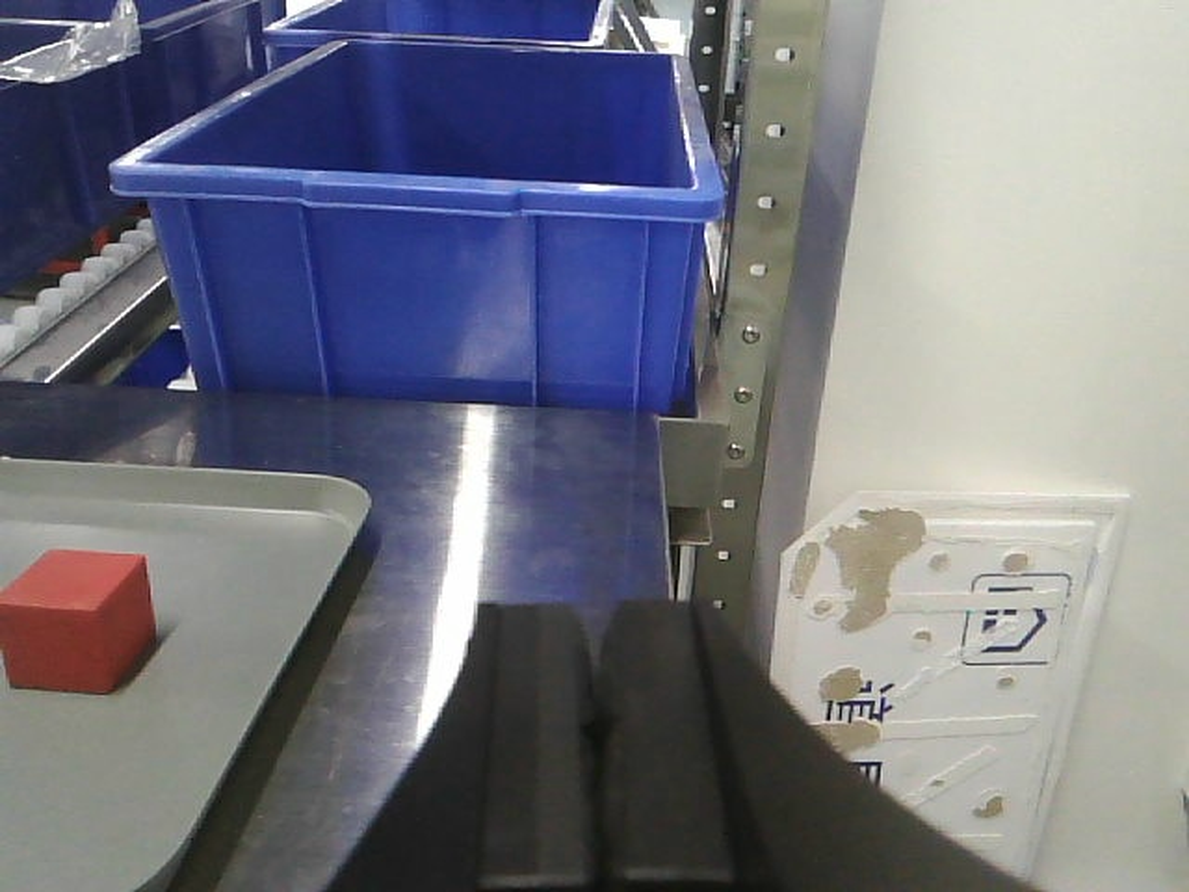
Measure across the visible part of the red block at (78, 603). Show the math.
Actual size ≈ 4.7 cm
Opposite edges: (78, 550), (78, 692)
Size in pixels = 692 − 550 = 142 px
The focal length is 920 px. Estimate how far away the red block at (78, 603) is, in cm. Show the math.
Distance = focal length × actual size ÷ size in pixels = 920 × 4.7 ÷ 142 = 30.5 cm
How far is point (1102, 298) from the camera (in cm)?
73.0
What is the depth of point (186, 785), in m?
0.275
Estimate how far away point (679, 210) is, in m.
0.491
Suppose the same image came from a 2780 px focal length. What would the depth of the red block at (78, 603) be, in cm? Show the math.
Distance = focal length × actual size ÷ size in pixels = 2780 × 4.7 ÷ 142 = 92.0 cm
